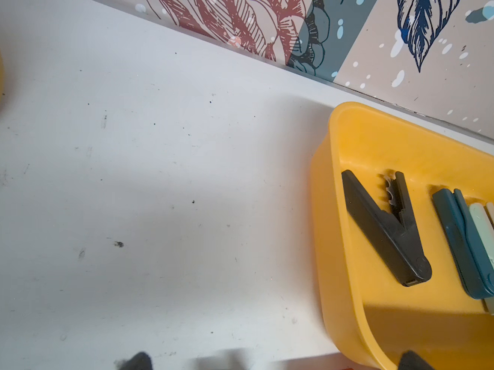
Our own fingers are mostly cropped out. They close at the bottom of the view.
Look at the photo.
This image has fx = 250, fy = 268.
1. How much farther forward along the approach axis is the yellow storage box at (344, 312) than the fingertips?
roughly 7cm
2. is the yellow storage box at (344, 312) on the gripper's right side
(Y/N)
Y
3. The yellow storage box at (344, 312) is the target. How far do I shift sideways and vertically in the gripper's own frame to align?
right by 5cm, down by 5cm
